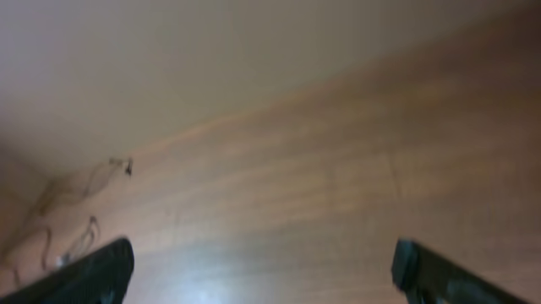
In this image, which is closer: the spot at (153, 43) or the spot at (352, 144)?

spot at (352, 144)

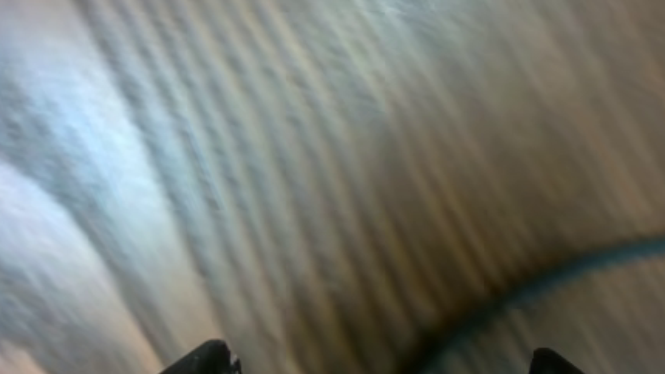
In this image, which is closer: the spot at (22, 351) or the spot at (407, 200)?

spot at (407, 200)

